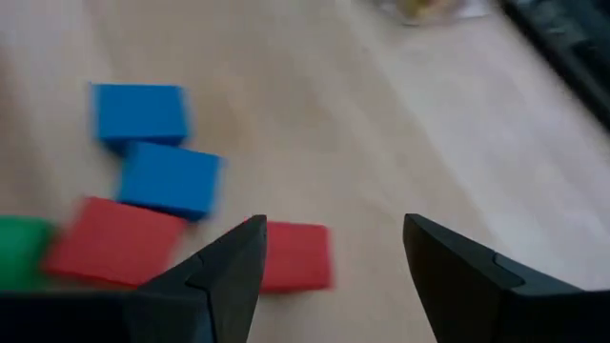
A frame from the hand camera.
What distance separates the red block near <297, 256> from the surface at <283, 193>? About 0.043 metres.
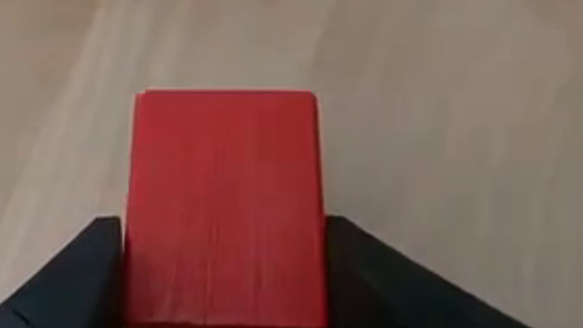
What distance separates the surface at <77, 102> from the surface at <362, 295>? About 0.069 metres.
